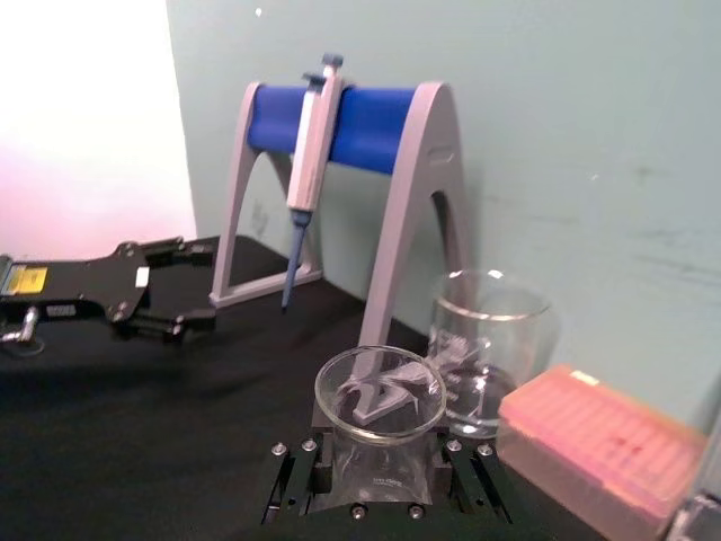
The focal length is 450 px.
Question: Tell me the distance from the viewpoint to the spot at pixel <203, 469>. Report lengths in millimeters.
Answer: 331

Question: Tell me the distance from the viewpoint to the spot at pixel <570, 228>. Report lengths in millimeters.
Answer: 359

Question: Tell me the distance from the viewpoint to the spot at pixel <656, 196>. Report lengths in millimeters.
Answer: 305

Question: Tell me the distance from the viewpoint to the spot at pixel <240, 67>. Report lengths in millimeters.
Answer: 734

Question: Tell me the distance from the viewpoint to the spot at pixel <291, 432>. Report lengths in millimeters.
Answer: 369

